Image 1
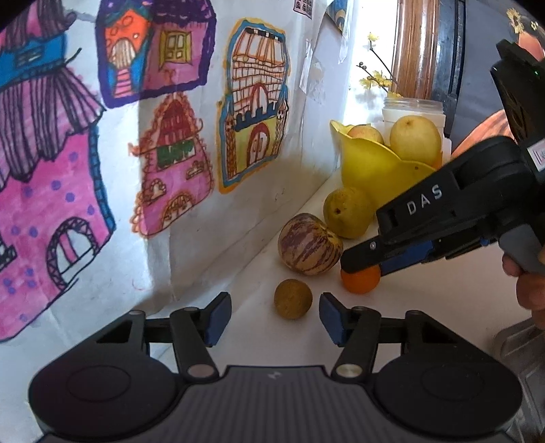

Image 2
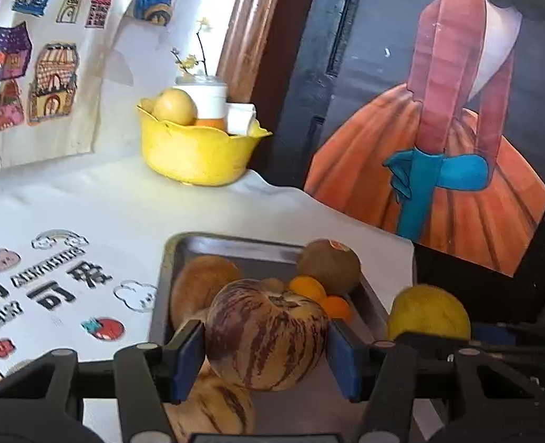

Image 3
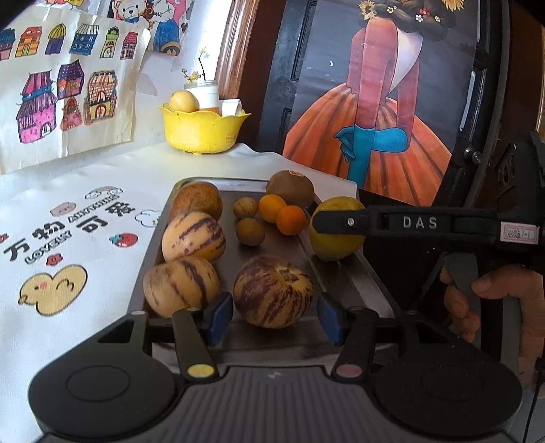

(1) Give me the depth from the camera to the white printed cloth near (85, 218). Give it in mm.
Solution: around 234 millimetres
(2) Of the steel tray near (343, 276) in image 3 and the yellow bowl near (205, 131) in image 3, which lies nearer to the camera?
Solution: the steel tray
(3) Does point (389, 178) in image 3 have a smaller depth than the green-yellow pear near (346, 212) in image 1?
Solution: no
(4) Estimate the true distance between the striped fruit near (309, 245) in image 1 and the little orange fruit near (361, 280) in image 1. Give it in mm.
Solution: around 48 millimetres
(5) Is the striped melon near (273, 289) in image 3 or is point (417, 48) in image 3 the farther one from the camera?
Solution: point (417, 48) in image 3
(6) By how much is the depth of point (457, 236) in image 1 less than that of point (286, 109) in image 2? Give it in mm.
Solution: 732 millimetres
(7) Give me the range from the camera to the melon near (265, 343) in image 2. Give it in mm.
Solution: around 124 millimetres
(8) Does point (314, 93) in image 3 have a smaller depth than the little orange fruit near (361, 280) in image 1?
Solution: no
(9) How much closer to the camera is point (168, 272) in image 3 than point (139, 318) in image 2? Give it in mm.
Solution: 140 millimetres
